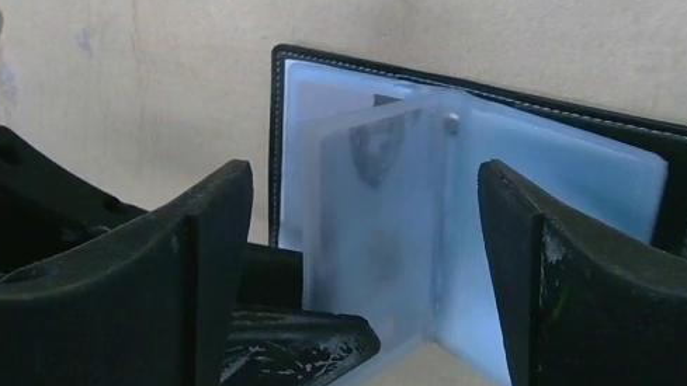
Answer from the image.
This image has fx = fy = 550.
> Sideways, where's the card holder seen at [380, 148] compared to the fingertips, in inches? Reply in plain English.
My estimate is 0.2 in right.
> How far ahead, along the approach direction, is the card holder seen at [380, 148] from the gripper fingers, in inches? Reply in plain English.
Approx. 0.7 in.
